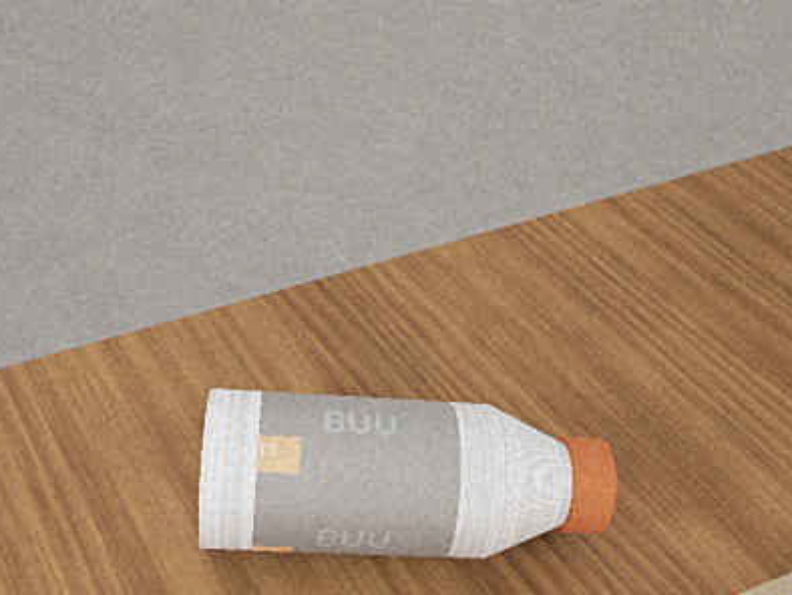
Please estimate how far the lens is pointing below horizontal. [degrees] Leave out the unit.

39

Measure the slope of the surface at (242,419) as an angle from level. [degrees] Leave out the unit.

3

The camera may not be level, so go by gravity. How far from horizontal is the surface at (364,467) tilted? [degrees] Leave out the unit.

34

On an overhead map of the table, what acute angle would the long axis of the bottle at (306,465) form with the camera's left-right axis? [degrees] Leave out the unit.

3

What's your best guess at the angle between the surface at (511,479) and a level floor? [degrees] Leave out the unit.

44

